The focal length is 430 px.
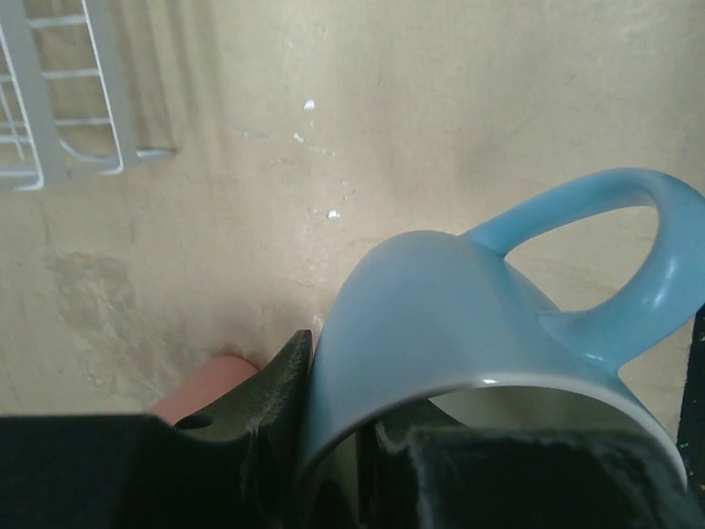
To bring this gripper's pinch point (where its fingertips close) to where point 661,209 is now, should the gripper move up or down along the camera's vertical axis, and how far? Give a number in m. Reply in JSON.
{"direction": "up", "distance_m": 0.036}

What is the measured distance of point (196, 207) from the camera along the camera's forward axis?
31.2 centimetres

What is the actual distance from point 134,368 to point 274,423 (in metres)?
0.365

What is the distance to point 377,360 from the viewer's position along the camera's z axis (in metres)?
0.090

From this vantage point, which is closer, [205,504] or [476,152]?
[205,504]

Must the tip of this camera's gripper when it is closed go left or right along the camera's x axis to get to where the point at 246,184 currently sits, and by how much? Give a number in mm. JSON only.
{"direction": "left", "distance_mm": 70}

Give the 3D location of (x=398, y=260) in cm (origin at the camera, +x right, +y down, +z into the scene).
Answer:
(1.2, -0.2, 13.0)

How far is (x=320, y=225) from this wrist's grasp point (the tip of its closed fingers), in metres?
0.160

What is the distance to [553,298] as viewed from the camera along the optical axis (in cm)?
28.3

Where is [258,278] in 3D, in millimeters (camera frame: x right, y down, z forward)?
(-75, 7, 322)

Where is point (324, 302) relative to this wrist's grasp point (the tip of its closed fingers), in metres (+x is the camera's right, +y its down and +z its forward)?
(-0.017, 0.000, 0.170)

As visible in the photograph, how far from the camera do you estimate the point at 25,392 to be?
423 millimetres

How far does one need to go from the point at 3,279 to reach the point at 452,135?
0.399 m

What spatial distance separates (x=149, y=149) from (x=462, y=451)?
0.327m

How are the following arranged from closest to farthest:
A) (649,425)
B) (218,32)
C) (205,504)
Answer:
(205,504), (649,425), (218,32)

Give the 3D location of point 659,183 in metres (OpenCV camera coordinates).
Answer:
(0.058, -0.016, 0.082)

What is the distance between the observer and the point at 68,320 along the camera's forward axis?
37.6 cm

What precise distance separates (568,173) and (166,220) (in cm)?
27.9

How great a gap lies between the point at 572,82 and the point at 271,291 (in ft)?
0.780

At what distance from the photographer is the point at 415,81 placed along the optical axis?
25.3 cm

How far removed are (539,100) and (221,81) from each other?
0.196m

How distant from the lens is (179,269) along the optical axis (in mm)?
333

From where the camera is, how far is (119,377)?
0.389 metres

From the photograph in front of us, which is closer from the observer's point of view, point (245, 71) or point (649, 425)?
point (649, 425)

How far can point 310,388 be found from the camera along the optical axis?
9.3 cm

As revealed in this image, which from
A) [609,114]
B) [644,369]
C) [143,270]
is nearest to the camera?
[609,114]

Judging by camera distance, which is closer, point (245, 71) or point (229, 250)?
point (245, 71)
